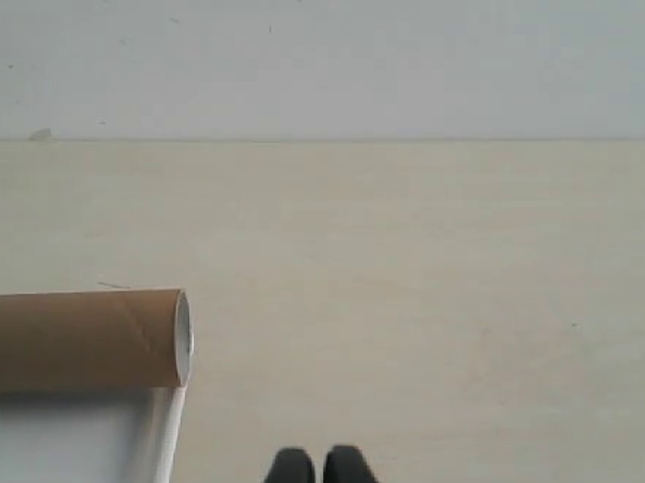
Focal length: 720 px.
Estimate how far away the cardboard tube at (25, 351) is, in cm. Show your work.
Physical span ≈ 4.6 cm
Edge pixels: (24, 296), (27, 390)
Span in the image = √((27 - 24)² + (390 - 296)²) = 94 px
Depth = focal length · physical span / span in the image = 720 · 4.6 / 94 = 35.2 cm
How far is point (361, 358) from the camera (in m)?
0.416
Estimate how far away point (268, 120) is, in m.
0.648
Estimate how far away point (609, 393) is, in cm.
39.5
